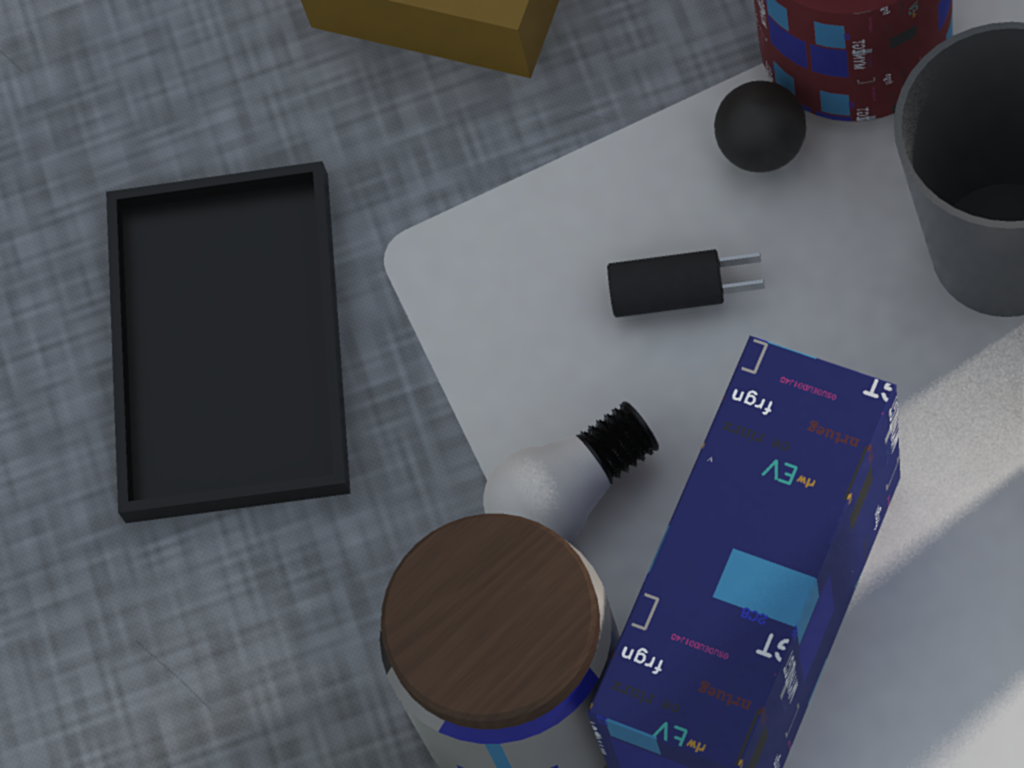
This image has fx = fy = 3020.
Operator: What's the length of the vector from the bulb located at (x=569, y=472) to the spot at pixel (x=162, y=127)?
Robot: roughly 27 centimeters
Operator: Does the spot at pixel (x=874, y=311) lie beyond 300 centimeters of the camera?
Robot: nope
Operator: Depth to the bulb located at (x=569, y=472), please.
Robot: roughly 123 centimeters
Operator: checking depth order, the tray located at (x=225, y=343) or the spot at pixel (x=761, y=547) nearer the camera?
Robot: the spot at pixel (x=761, y=547)
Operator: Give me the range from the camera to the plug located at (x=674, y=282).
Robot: roughly 128 centimeters
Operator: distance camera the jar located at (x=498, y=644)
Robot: roughly 113 centimeters
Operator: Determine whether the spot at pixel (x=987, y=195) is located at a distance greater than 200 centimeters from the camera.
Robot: nope
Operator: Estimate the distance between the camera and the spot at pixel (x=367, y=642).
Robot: roughly 126 centimeters
